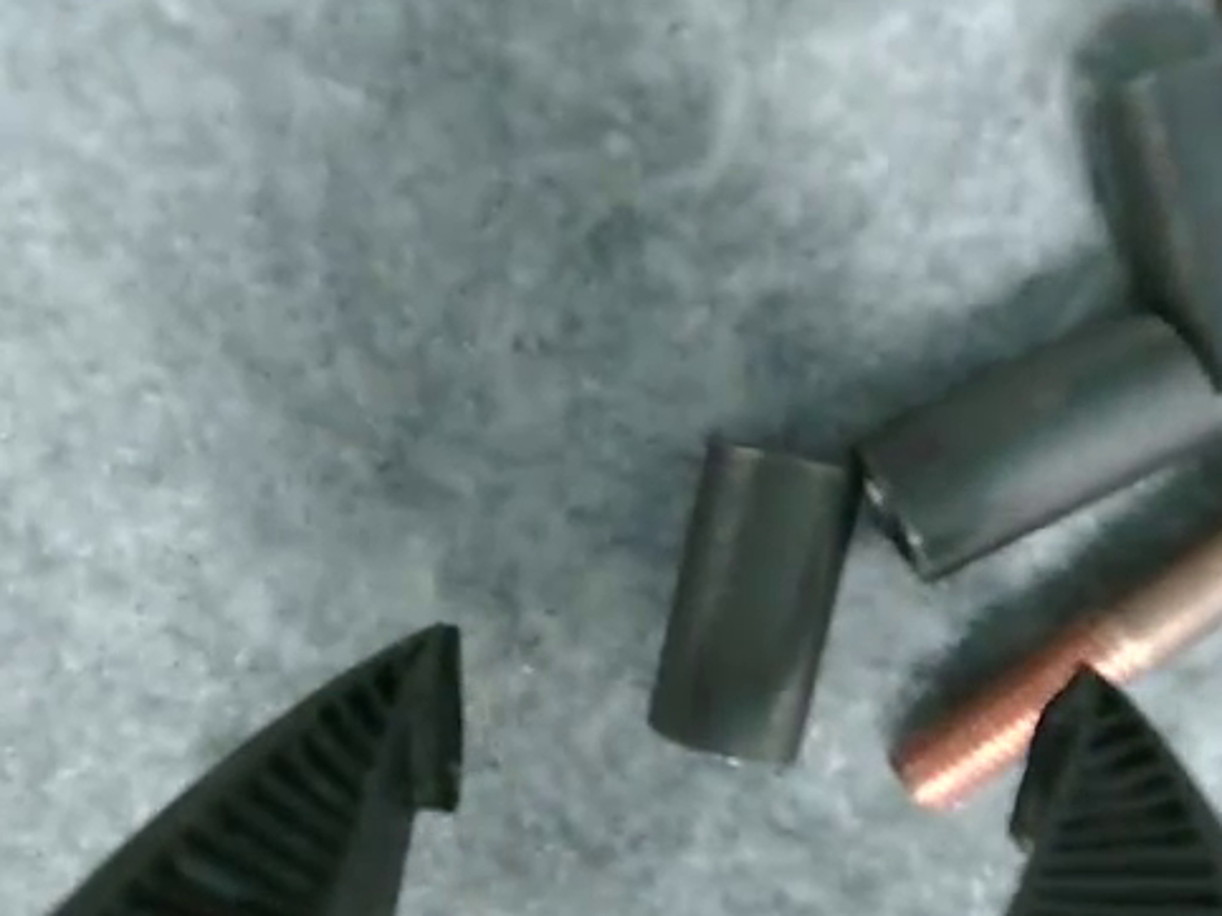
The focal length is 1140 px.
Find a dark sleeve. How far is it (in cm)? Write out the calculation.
Position in the image: (750, 593)
Opposite edges: (717, 752), (789, 452)
Apparent size = √((789 − 717)² + (752 − 452)²) = 309 px
Actual size ≈ 3.3 cm
Depth = focal length × actual size ÷ apparent size = 1140 × 3.3 ÷ 309 = 12.2 cm
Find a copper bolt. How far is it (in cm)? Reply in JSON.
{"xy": [1124, 641], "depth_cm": 12.4}
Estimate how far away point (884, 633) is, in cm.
13.4
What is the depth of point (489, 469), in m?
0.140
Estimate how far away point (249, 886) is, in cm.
8.8
